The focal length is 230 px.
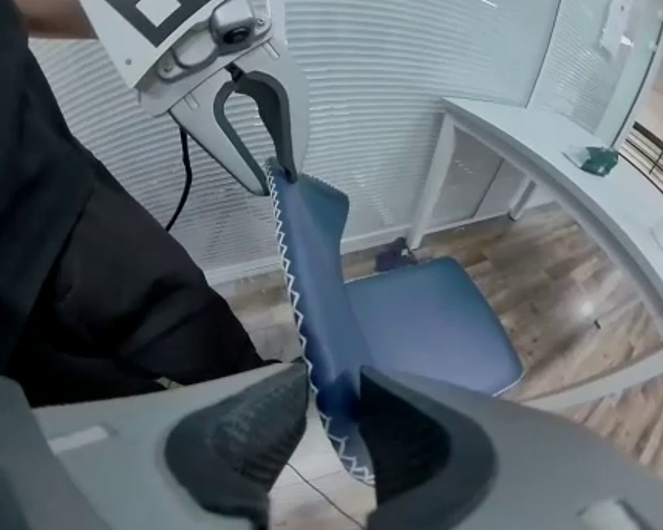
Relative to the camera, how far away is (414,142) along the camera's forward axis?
0.825 m

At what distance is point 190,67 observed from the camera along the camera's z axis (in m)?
0.106

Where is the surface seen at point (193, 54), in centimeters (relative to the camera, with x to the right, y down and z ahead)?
(-8.6, -12.8, 10.0)

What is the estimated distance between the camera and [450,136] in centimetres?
73.0

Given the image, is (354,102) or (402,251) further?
(402,251)

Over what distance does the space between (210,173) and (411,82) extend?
743mm

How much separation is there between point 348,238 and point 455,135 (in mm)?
684

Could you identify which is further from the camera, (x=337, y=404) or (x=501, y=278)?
(x=501, y=278)

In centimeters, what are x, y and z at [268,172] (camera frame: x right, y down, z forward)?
(-5.5, -7.9, 18.8)

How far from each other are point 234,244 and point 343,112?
702 mm

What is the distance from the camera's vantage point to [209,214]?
82.6 cm

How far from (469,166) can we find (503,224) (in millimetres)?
701

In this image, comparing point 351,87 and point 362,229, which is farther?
point 362,229

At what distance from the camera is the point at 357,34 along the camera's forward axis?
47.6 centimetres

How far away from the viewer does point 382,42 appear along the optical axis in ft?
1.654

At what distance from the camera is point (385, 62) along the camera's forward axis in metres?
0.556

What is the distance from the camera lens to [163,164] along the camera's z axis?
24.24 inches
